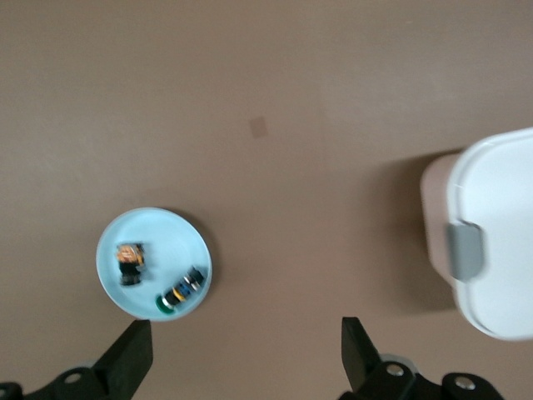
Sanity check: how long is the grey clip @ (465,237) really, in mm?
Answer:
I'd put the grey clip @ (465,237) at 65 mm.
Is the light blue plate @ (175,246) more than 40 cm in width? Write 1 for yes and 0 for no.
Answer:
0
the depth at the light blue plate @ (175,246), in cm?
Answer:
Maybe 52.2 cm.
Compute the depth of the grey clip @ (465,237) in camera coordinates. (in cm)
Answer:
Around 35.2 cm.
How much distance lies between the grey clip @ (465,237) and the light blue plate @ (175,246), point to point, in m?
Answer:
Around 0.406 m, point to point.
